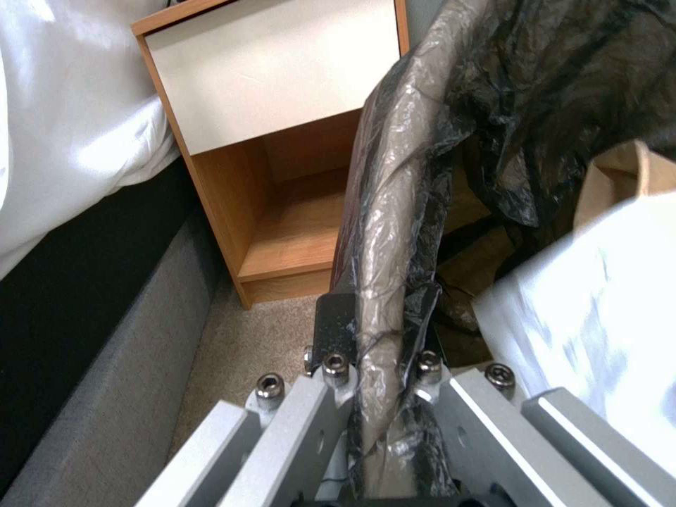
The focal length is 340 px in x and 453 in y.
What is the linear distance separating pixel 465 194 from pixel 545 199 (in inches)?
1.87

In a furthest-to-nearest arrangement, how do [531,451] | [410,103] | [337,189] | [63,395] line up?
[337,189] → [63,395] → [410,103] → [531,451]

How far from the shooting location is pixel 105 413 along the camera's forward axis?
433 mm

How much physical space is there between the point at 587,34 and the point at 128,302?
554 mm

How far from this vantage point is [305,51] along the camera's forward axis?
18.82 inches

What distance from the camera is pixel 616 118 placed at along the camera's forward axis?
7.48 inches

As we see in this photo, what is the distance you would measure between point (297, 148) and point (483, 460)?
83.3 centimetres

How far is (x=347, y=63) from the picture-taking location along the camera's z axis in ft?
1.57

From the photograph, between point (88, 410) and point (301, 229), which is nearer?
point (88, 410)

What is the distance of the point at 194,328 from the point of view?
668mm

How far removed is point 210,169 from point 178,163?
6.1cm

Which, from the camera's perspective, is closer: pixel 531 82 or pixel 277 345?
pixel 531 82

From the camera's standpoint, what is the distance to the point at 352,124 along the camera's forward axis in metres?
0.82

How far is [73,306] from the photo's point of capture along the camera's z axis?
1.344 feet

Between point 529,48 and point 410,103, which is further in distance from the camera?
point 529,48

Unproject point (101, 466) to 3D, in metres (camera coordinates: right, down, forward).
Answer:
(-0.288, 0.194, 0.418)

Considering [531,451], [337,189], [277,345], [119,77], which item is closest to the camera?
[531,451]

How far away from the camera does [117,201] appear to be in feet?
1.58

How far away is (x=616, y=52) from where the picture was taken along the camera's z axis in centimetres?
17.2

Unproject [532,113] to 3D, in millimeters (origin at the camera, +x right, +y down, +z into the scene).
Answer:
(111, -60, 192)

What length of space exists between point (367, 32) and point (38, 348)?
0.48m

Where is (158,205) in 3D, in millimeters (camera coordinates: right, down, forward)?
(-297, -64, 573)

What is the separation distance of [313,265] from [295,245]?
0.228ft
